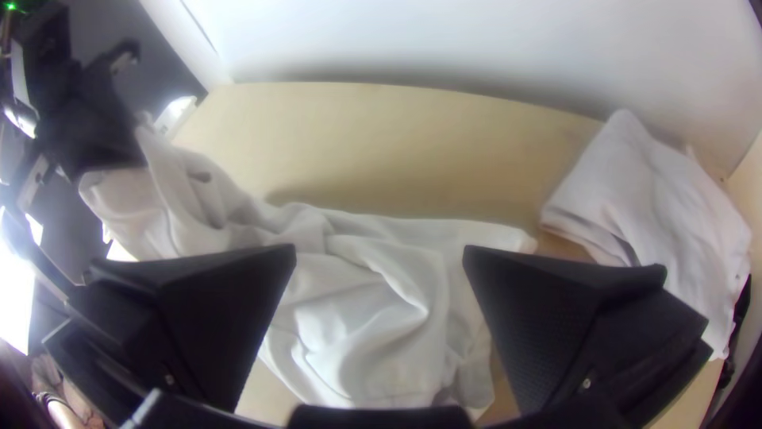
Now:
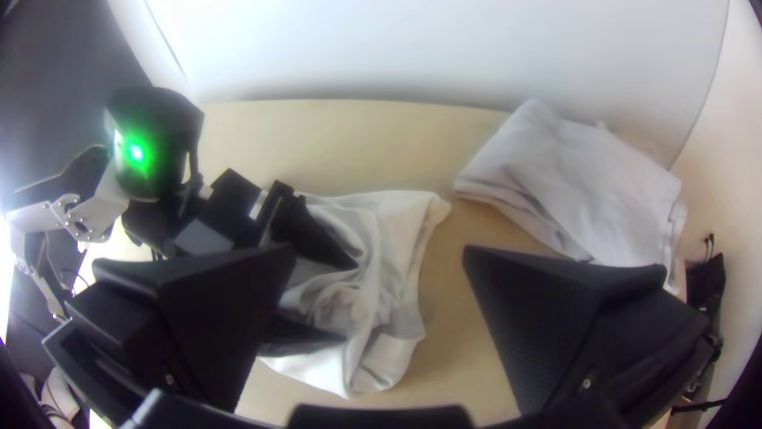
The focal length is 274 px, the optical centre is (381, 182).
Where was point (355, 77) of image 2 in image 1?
[408, 57]
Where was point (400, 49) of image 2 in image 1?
[461, 29]
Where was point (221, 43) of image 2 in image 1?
[254, 19]
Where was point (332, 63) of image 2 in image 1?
[381, 41]
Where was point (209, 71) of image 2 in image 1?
[242, 48]
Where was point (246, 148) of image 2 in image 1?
[283, 142]
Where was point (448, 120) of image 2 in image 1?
[527, 124]
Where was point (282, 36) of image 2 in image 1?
[321, 11]
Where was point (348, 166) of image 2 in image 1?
[409, 177]
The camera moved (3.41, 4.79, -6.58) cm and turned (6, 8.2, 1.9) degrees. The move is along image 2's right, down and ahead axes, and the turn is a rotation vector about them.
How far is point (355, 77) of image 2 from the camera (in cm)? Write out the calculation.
In image 1: (408, 57)
Lens distortion: too large to triangulate
Estimated depth ≈ 66.2 cm
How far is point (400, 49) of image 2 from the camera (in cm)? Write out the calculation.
In image 1: (461, 29)
Lens distortion: too large to triangulate
Estimated depth ≈ 55.3 cm
